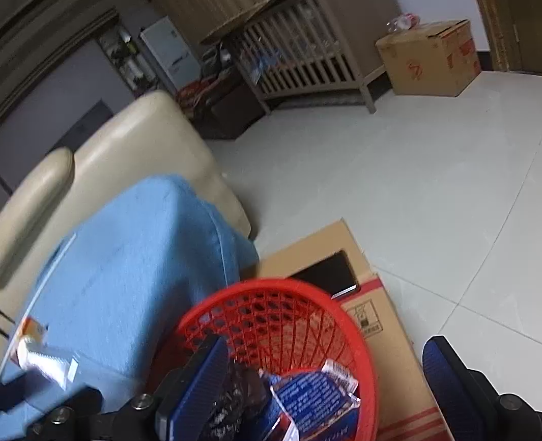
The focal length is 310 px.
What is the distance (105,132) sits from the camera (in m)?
0.859

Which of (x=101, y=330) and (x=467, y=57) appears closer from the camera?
(x=101, y=330)

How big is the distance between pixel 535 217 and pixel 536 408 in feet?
1.912

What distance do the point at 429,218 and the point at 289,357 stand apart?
2.699ft

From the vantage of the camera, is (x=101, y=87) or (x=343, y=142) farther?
(x=101, y=87)

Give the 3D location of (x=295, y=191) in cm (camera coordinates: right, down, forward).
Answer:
(11.7, -14.0, 152.6)

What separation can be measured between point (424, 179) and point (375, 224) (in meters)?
0.280

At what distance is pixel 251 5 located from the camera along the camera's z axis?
2.585 metres

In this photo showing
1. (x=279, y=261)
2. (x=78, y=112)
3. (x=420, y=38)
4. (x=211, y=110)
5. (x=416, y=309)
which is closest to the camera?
(x=279, y=261)

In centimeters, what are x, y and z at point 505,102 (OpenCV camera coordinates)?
(113.1, -63.7, 116.5)

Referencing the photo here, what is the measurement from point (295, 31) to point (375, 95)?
0.676 m

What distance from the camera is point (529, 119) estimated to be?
0.995 m

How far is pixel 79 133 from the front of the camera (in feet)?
12.781

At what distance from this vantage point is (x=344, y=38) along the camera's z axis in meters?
1.478

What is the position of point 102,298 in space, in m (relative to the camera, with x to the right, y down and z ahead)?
(-0.227, 0.095, 0.363)

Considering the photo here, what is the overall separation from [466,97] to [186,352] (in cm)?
174.7

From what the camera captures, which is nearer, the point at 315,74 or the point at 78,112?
the point at 315,74

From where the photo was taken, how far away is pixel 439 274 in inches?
31.01

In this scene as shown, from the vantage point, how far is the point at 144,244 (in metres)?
0.395

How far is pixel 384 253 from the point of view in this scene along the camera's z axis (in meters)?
0.957

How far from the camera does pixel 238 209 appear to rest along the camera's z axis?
126.3cm

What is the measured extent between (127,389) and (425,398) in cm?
27.9

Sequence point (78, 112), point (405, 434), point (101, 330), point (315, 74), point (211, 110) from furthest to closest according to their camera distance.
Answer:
1. point (78, 112)
2. point (211, 110)
3. point (315, 74)
4. point (101, 330)
5. point (405, 434)
